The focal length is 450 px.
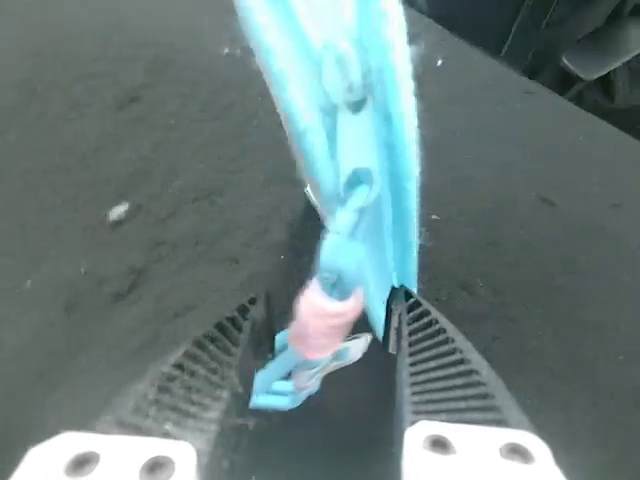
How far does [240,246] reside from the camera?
27.3cm

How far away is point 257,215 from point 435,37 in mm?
261

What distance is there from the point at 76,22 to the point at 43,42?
3.5 centimetres

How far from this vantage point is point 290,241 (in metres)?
0.276

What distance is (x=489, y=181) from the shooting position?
1.063ft

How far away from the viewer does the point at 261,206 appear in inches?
11.47

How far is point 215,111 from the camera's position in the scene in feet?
1.104

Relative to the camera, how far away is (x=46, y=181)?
0.936 ft

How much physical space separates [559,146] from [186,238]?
0.287 meters

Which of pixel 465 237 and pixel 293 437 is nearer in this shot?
pixel 293 437

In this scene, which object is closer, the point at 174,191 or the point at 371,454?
the point at 371,454

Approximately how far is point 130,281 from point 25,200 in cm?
8.9

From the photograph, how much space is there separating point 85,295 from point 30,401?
0.057 metres

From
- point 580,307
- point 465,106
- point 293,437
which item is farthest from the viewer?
point 465,106

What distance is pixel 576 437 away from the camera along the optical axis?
0.760 ft

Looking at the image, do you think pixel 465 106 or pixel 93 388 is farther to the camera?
pixel 465 106

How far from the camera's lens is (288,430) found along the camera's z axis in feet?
0.704

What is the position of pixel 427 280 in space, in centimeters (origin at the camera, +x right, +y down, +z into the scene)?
(6.8, 2.6, 27.1)

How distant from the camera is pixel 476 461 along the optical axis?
72mm

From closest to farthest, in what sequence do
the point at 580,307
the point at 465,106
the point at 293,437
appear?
1. the point at 293,437
2. the point at 580,307
3. the point at 465,106

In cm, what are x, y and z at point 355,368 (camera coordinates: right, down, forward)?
(2.2, 6.8, 23.5)

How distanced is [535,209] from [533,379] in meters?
0.122

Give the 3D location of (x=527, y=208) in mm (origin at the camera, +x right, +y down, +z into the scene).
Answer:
(148, -19, 313)
